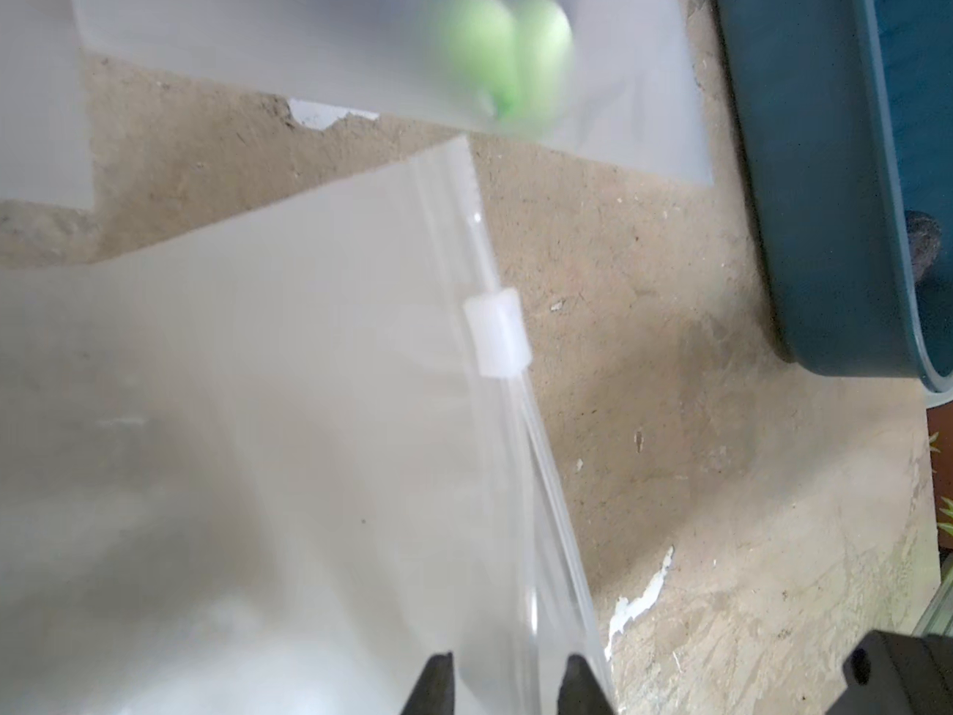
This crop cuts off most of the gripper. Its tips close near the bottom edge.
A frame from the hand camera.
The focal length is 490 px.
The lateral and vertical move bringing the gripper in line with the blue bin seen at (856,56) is 15 centimetres to the right and 12 centimetres up.
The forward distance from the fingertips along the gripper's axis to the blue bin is 20 centimetres.
